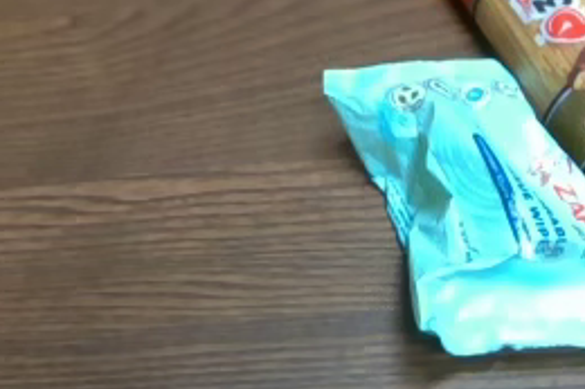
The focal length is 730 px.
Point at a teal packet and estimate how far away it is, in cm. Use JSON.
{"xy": [527, 275], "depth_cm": 23.4}
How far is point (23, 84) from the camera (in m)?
0.36
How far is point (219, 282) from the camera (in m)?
0.27
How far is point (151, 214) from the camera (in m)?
0.30
